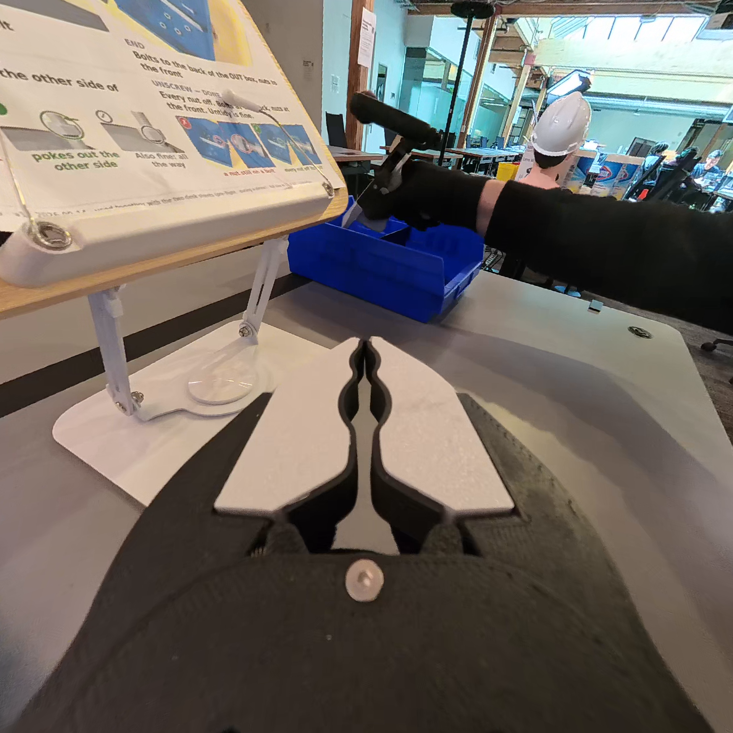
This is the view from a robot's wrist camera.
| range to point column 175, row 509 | 6.3 centimeters |
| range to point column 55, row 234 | 11.9 centimeters |
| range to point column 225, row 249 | 19.7 centimeters |
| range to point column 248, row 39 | 26.0 centimeters |
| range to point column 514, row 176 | 181.3 centimeters |
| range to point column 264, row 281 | 30.8 centimeters |
